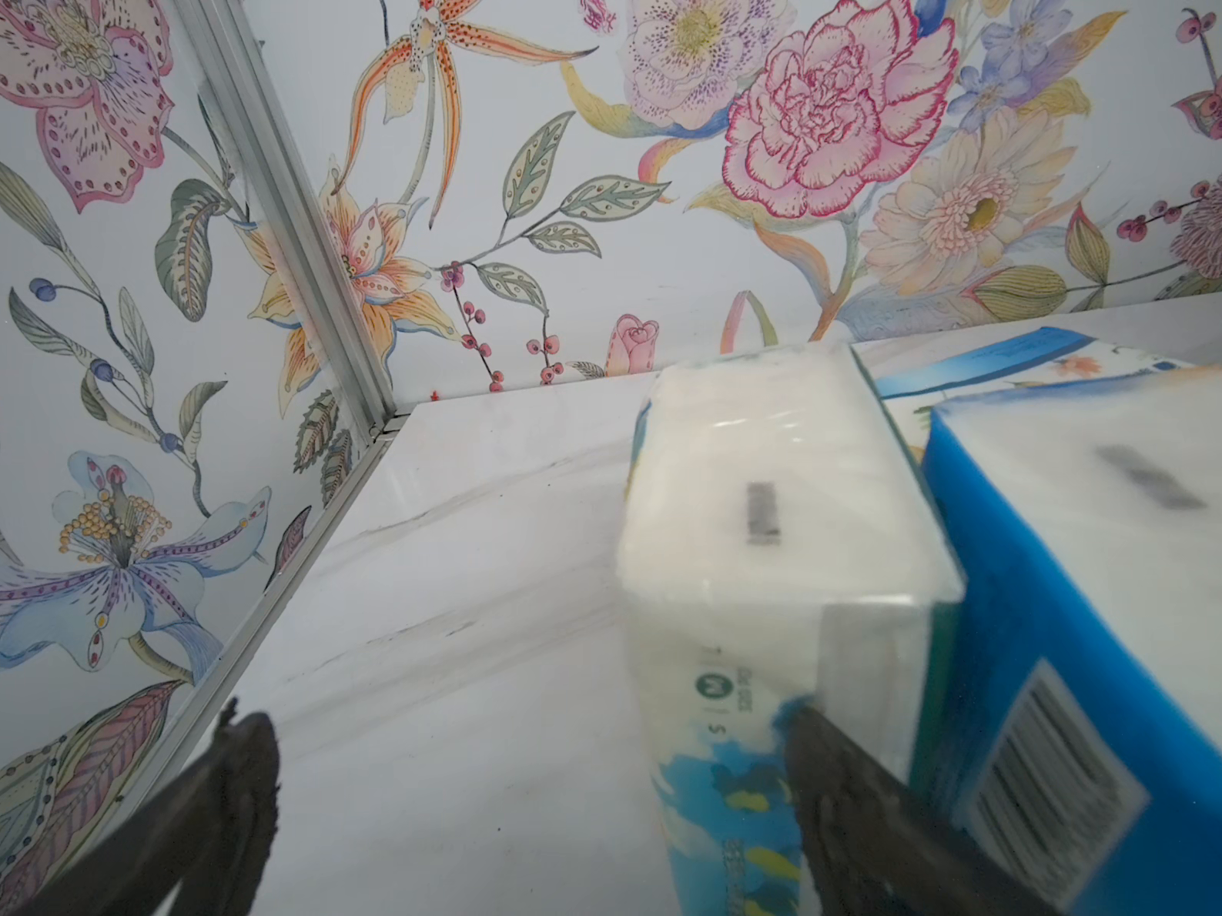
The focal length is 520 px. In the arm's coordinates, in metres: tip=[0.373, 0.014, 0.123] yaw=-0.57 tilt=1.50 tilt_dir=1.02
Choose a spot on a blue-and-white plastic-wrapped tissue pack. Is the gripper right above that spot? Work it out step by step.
Blue-and-white plastic-wrapped tissue pack: at (790, 575)
Where the gripper would land: below the image
Error right in the image ≈ 0.045 m
Error up in the image ≈ 0.002 m
Image right, in the arm's axes = (cos(yaw), sin(yaw)) = (cos(-0.57), sin(-0.57)) = (0.842, -0.540)
Image up, in the arm's axes = (-sin(yaw), cos(yaw)) = (0.540, 0.842)
Move = error right × image right + error up × image up = 0.045 × (0.842, -0.540) + 0.002 × (0.540, 0.842) = (0.039, -0.023) m
Target = tip + move = (0.373, 0.014) + (0.039, -0.023) = (0.412, -0.009) m
Distance to move = √(0.039² + (-0.023)²) = 0.045 m
Lined up (within 0.02 m)? 0.045 ≥ 0.02, so no
